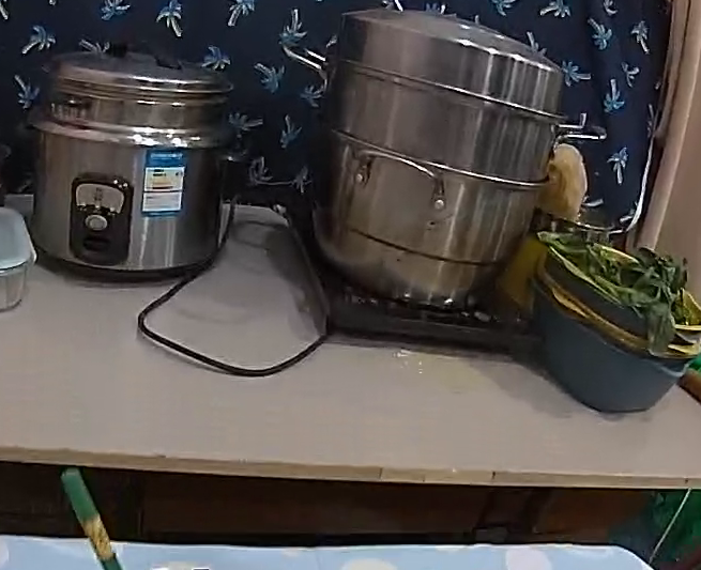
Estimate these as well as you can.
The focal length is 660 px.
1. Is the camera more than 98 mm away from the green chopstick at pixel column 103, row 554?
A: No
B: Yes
B: Yes
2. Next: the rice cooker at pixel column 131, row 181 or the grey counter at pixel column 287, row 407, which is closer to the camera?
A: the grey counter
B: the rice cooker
A: the grey counter
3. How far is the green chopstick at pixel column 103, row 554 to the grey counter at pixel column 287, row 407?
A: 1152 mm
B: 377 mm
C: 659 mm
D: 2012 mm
B: 377 mm
